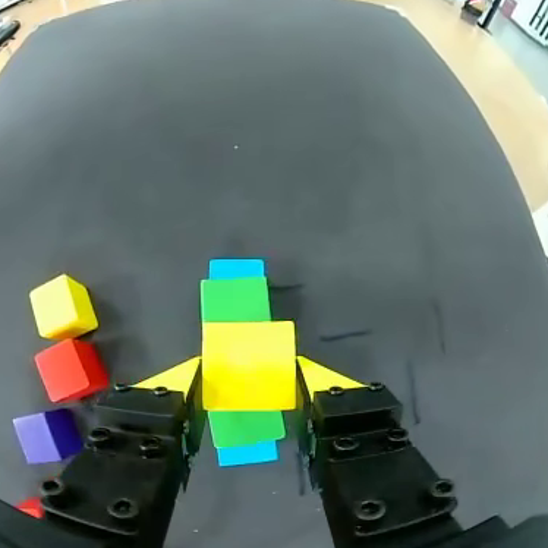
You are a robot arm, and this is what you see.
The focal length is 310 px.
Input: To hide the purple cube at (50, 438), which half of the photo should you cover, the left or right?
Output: Left
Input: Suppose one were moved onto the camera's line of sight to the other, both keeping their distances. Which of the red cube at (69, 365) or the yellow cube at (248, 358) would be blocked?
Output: The red cube
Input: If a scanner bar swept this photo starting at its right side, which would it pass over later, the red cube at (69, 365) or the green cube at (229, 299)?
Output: The red cube
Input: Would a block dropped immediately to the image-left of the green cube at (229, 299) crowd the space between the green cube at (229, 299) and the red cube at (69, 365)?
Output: Yes
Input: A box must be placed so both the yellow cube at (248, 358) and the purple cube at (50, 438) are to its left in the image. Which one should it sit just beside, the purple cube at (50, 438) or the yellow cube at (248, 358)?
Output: The yellow cube
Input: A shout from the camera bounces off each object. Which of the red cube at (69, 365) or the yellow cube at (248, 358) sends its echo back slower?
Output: The red cube
